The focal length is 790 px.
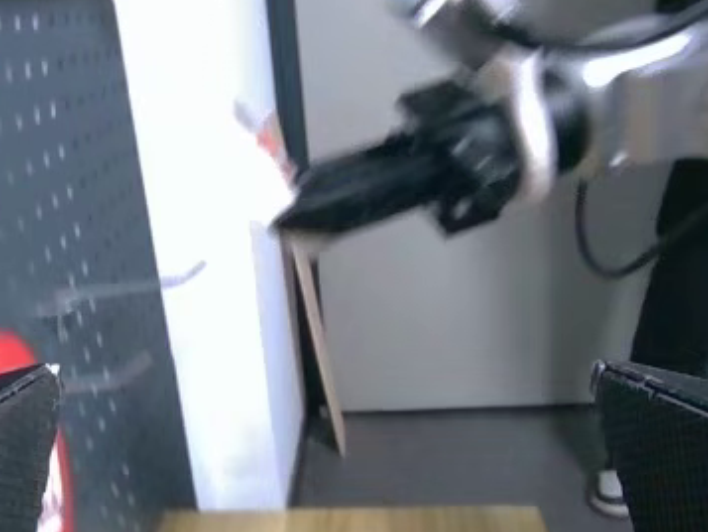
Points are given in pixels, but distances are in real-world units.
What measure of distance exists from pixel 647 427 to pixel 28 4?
435 mm

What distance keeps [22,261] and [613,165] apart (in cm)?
31.4

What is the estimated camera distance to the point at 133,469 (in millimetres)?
525

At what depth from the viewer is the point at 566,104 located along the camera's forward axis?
39.0 cm

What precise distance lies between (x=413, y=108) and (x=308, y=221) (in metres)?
0.078

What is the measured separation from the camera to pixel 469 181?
373 mm

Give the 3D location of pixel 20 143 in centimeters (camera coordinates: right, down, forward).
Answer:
(-18.1, -6.7, 41.0)

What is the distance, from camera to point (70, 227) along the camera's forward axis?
47.8 cm

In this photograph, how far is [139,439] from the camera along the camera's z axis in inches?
21.59

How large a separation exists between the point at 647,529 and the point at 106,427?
1.489 feet

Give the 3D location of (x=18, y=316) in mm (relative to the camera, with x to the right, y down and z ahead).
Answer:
(-179, 27, 399)

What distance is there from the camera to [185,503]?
0.616 metres

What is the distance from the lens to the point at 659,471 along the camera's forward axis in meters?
0.092

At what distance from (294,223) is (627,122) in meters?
0.170

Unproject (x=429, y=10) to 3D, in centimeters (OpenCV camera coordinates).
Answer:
(3.3, -11.7, 37.5)

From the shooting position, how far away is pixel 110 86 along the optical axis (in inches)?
22.37

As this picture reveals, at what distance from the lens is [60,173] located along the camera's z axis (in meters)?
0.461
